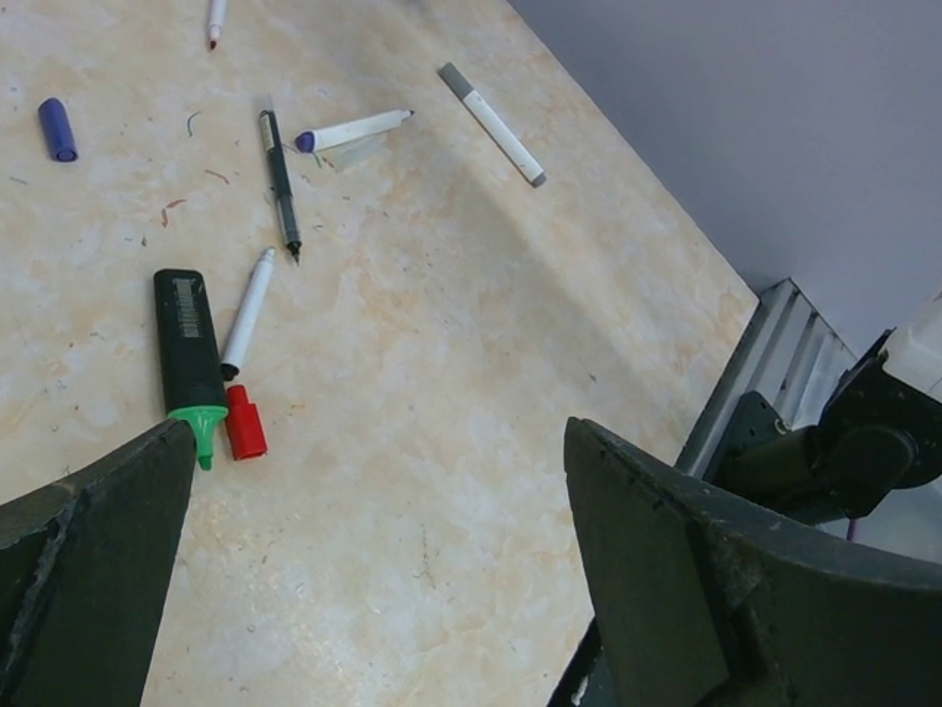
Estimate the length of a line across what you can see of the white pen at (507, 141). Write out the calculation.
True span ≈ 12.2 cm
Endpoints: (445, 67), (542, 183)
Span in pixels = √((542 - 445)² + (183 - 67)²) = 151 px
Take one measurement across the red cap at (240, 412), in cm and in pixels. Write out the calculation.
True span ≈ 3.4 cm
Endpoints: (234, 386), (251, 456)
Span in pixels = √((251 - 234)² + (456 - 386)²) = 72 px
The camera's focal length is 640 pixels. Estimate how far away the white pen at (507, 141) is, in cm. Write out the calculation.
Depth = focal length · true span / span in pixels = 640 · 12.2 / 151 = 51.7 cm
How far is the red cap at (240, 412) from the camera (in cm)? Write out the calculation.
Depth = focal length · true span / span in pixels = 640 · 3.4 / 72 = 30.2 cm
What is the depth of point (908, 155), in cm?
56.2
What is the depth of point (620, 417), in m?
0.440
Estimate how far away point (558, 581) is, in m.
0.354
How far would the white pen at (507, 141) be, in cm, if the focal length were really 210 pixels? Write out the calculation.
Depth = focal length · true span / span in pixels = 210 · 12.2 / 151 = 17.0 cm
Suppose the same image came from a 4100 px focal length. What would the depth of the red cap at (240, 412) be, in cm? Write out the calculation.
Depth = focal length · true span / span in pixels = 4100 · 3.4 / 72 = 193.6 cm
